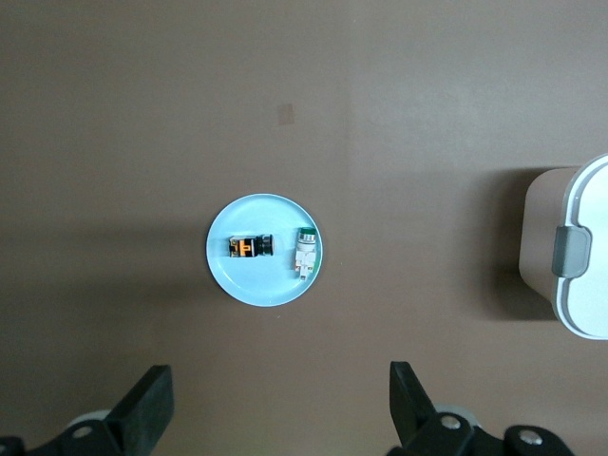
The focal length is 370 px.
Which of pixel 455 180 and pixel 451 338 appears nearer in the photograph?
pixel 455 180

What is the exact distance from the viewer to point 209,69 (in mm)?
557

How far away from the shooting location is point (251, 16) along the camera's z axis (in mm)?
543

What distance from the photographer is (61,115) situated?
0.570 m

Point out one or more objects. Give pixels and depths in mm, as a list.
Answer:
- pale blue plate (266, 285): 615 mm
- orange switch (250, 247): 571 mm
- large white box (581, 249): 448 mm
- small white-and-green component (304, 255): 571 mm

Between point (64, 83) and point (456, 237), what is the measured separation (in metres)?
0.664

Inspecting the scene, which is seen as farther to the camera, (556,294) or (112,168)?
(112,168)

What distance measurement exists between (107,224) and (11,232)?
0.161 meters

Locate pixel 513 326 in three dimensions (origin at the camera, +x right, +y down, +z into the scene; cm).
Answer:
(35.4, 16.2, 62.7)

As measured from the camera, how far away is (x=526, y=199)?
0.579m

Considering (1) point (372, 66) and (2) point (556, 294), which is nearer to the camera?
(2) point (556, 294)

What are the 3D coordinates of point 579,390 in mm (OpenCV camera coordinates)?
(483, 281, 646)

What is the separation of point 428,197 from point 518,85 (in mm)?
213

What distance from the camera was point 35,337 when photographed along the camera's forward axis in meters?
0.634

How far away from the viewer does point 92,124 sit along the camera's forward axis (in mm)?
572

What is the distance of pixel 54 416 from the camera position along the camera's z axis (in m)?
0.661

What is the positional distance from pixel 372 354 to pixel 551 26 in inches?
23.00

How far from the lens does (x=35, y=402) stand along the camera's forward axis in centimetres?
65.6
